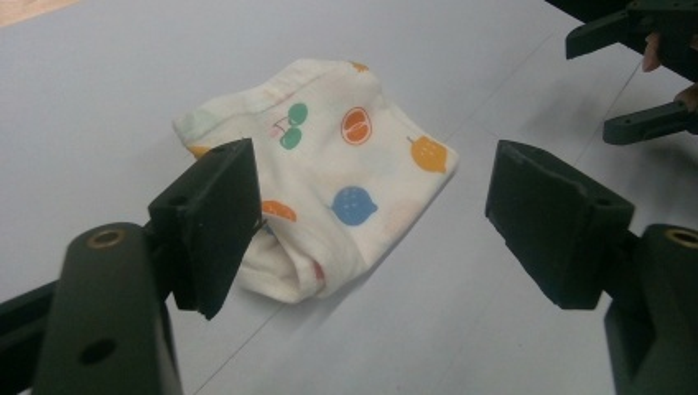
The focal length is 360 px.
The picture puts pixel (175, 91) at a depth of 26.3 centimetres.
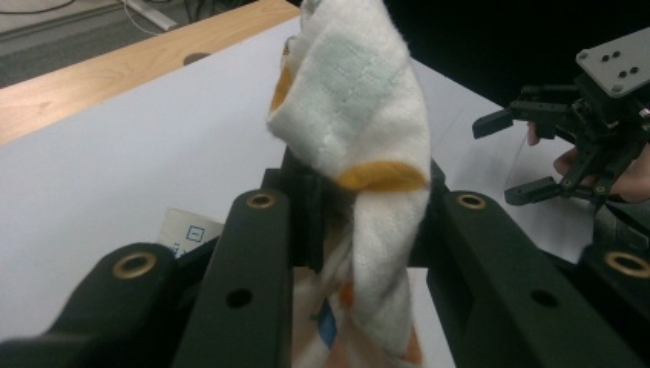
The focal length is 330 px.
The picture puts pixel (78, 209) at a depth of 26.5 centimetres.
